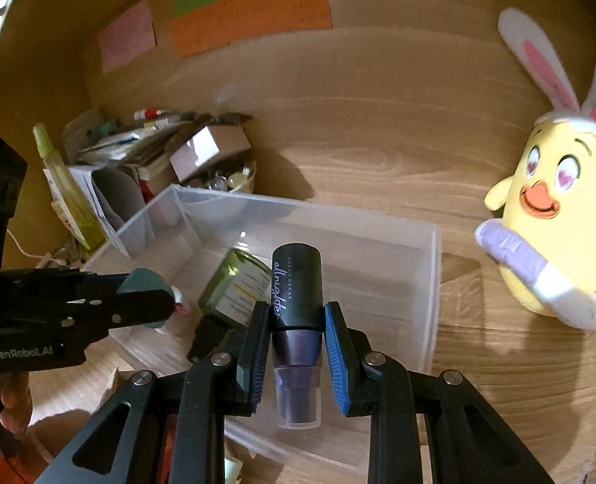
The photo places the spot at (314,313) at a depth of 11.2 centimeters.
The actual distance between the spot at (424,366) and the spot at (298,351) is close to 5.7 centimeters.
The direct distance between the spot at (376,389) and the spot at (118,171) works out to 32.0 centimeters.
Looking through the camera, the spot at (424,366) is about 9.5 centimeters away.
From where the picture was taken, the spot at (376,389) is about 6.8 centimeters away.
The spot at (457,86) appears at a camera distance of 18.7 centimeters.
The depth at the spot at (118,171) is 24.3 centimeters.
